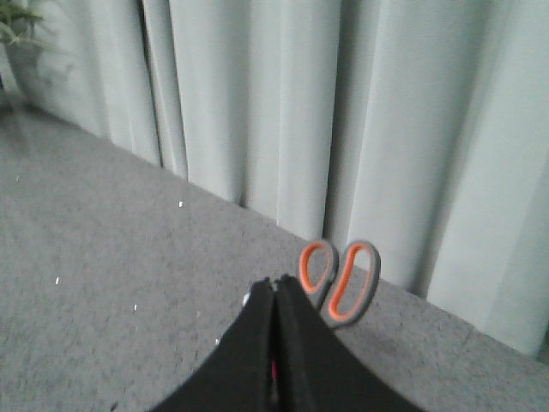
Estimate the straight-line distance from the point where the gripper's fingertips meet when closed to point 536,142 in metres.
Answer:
0.36

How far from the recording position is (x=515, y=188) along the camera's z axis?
403 millimetres

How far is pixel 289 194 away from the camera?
0.59 m

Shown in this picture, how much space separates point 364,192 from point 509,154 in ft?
0.53

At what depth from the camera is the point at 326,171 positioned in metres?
0.56

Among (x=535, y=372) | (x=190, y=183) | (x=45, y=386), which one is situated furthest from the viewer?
(x=190, y=183)

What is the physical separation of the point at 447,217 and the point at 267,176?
0.863 ft

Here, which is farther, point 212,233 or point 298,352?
point 212,233

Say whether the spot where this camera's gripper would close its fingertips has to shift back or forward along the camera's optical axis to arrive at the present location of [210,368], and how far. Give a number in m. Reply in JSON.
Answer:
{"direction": "back", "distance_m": 0.045}

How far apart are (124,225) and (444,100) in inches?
17.74

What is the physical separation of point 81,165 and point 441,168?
599 millimetres

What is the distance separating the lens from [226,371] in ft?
0.23

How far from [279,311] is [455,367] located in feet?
1.37

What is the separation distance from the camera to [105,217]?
2.037 ft

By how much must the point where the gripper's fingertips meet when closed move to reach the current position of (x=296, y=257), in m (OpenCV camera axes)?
(0.024, 0.051, 0.451)

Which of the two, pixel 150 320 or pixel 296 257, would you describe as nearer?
pixel 150 320

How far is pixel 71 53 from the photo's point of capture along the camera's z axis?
2.601ft

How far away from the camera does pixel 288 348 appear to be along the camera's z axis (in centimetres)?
8.0

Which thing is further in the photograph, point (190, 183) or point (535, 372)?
point (190, 183)

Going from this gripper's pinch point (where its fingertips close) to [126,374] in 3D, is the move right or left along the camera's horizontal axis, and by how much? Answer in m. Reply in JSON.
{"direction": "left", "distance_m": 0.148}

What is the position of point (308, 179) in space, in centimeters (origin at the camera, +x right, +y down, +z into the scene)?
(4.1, -2.3, 55.9)

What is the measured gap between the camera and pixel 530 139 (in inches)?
14.97

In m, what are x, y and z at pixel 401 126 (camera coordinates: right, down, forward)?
(0.133, -0.076, 0.452)

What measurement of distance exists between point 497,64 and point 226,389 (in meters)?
0.41

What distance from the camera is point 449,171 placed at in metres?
0.48

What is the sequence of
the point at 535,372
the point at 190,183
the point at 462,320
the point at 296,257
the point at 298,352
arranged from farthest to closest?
the point at 190,183 → the point at 296,257 → the point at 462,320 → the point at 535,372 → the point at 298,352

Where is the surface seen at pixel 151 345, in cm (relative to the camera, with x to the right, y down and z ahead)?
(-13.2, 15.5, 44.2)
